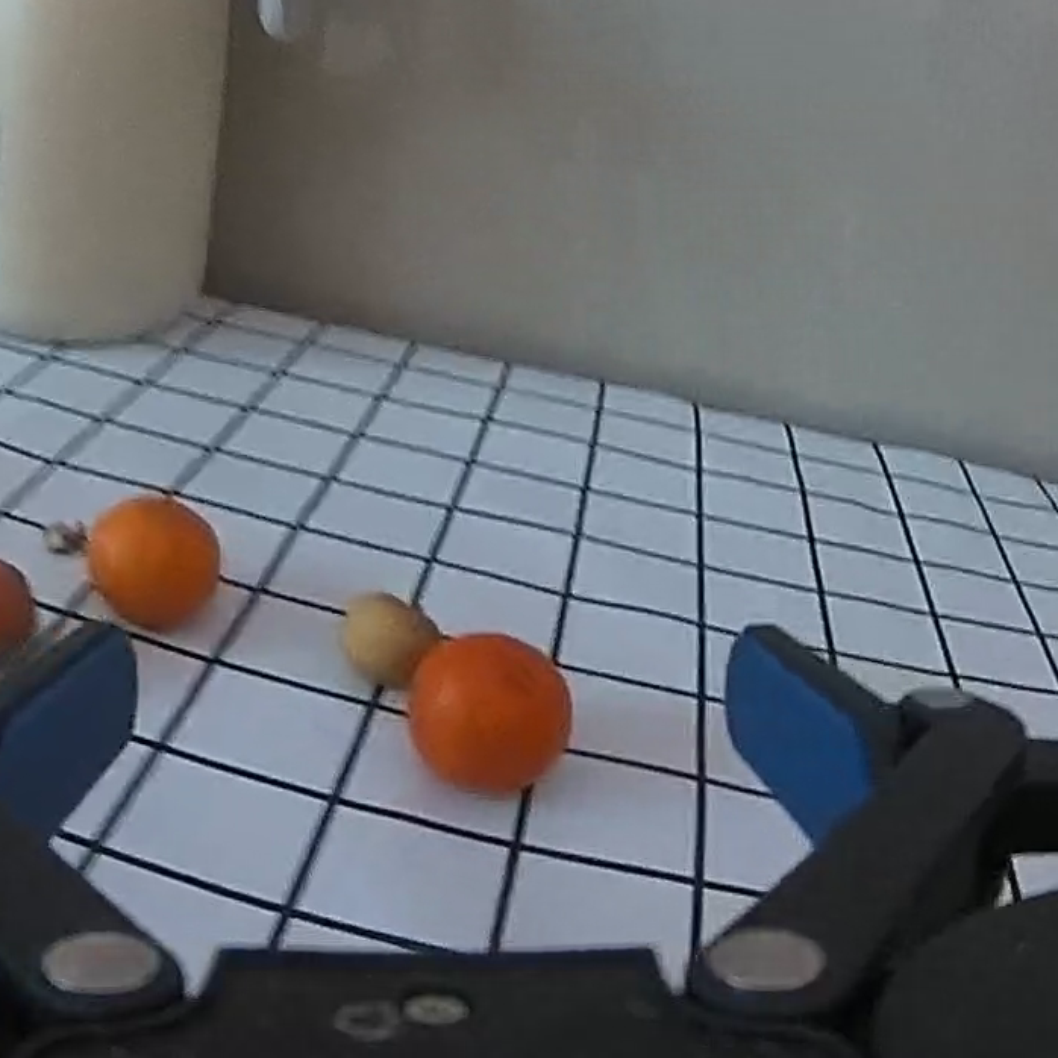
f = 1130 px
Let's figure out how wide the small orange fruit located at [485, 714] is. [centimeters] 4.1
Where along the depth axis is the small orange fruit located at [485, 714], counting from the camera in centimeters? 26.9
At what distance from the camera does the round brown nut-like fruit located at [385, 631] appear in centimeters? 31.0
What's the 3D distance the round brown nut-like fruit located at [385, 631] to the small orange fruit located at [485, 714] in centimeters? 5.0
